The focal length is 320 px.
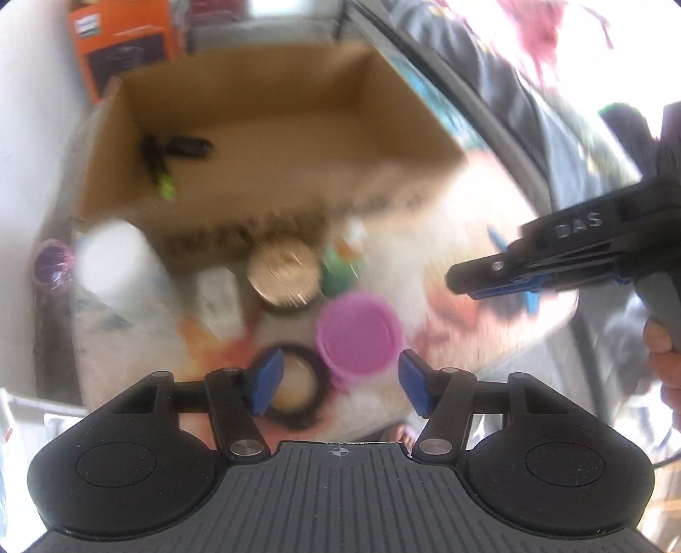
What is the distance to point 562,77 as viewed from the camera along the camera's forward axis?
471 millimetres

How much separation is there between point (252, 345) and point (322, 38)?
5.642 feet

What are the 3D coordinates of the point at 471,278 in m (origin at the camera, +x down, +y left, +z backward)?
(-0.001, -0.074, -0.174)

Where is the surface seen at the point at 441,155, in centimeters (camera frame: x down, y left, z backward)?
(-11.4, -9.0, -26.6)

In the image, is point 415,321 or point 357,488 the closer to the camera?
point 357,488

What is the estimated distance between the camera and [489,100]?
0.473 metres

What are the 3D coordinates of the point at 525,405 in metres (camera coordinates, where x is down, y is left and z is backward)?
(0.034, -0.049, -0.072)

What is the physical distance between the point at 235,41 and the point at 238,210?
1.625m

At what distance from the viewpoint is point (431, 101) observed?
1.495 ft

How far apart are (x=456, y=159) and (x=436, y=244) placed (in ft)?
0.342

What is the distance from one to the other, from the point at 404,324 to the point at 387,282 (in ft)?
0.141

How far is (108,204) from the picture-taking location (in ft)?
0.650

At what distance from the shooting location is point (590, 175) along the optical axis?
0.366m

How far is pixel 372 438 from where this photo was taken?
0.238m

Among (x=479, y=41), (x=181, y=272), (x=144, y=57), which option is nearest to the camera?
(x=181, y=272)

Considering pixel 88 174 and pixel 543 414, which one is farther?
pixel 88 174

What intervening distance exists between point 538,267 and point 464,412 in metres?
0.087

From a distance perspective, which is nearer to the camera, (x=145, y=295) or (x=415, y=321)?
(x=145, y=295)

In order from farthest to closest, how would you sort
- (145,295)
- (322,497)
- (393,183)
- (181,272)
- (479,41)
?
(479,41) → (181,272) → (393,183) → (145,295) → (322,497)

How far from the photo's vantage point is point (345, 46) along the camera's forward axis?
29.2 centimetres

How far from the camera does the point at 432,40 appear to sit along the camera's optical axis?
559mm

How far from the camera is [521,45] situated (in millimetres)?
531

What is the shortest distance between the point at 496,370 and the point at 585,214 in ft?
0.716
